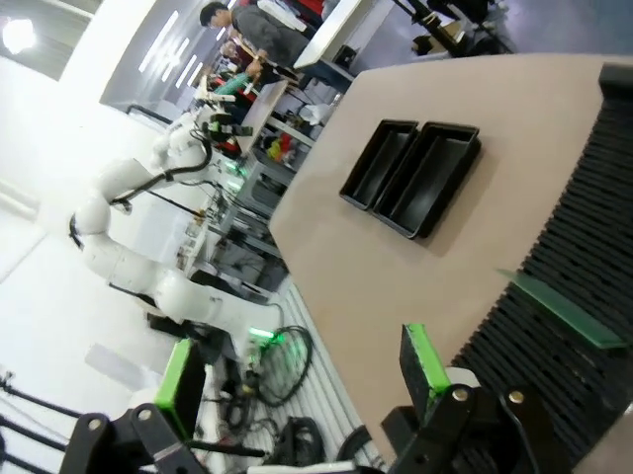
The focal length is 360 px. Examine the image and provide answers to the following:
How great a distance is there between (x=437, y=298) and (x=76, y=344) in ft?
10.635

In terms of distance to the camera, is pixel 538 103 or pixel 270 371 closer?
pixel 538 103

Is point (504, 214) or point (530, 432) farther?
point (504, 214)

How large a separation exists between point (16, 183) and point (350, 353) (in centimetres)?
457.6

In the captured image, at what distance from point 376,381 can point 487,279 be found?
0.204 m

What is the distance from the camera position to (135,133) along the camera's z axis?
3.596 meters

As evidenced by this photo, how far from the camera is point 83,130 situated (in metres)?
3.329

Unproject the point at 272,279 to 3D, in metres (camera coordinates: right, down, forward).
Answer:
(-0.408, 0.333, 3.282)

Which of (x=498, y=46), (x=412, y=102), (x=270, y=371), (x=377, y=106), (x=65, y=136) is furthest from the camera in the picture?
(x=65, y=136)

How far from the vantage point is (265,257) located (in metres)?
3.341

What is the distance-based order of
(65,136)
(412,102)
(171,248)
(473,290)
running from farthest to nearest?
(65,136)
(171,248)
(412,102)
(473,290)

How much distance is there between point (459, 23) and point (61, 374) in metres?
3.950

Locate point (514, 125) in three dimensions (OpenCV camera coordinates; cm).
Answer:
(27.5, -16.4, 42.8)

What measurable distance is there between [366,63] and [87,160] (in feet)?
11.087

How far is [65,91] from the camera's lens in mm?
3058

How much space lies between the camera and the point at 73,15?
269.9 centimetres

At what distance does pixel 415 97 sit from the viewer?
2.288ft

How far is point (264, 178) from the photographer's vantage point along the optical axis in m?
2.850

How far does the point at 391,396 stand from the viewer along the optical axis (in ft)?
1.404

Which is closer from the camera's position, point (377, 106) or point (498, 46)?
point (377, 106)

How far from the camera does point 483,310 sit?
0.371 m

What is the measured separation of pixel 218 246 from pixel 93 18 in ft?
9.699

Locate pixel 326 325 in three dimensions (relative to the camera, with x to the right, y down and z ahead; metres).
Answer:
(0.018, 0.145, 0.628)
